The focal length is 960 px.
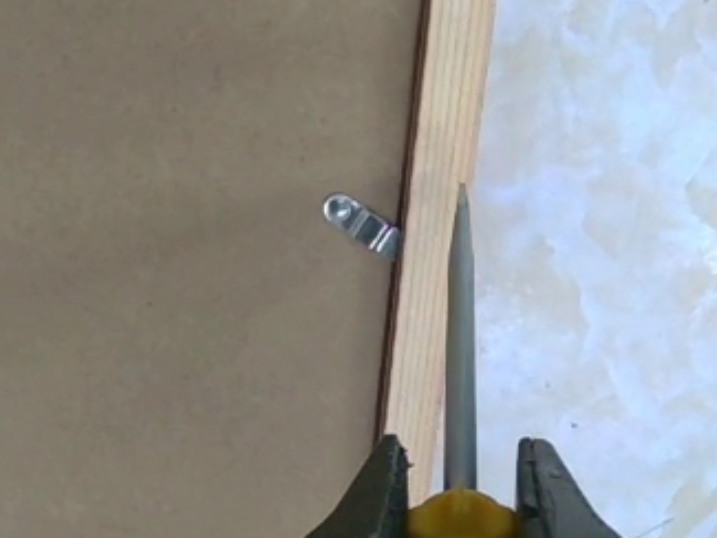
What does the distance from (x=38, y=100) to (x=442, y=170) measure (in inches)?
3.61

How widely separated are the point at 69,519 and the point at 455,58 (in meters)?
0.158

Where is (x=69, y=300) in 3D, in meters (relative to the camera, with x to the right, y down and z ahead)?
(-0.069, 0.008, 0.239)

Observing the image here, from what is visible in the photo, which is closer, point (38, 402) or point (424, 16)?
point (424, 16)

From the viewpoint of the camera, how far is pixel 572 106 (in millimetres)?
236

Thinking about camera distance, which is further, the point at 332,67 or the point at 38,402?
the point at 38,402

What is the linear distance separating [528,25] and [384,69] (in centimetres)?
3.6

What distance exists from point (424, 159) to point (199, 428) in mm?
92

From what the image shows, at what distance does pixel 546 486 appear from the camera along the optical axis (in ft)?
0.375

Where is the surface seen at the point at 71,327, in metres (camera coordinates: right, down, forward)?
(-0.069, 0.015, 0.242)

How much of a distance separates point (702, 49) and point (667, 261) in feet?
0.184

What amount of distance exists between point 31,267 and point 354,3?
98 mm

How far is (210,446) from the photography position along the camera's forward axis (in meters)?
0.257

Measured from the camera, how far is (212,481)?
26.1cm

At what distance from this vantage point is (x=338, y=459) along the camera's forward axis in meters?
0.264

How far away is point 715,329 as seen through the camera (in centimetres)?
26.2

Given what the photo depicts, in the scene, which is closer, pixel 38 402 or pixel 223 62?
pixel 223 62

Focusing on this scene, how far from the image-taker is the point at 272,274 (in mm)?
241

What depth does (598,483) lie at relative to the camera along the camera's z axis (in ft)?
0.916

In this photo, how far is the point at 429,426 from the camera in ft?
0.852

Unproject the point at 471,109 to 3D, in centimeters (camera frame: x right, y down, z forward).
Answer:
(2.7, -3.8, 22.9)
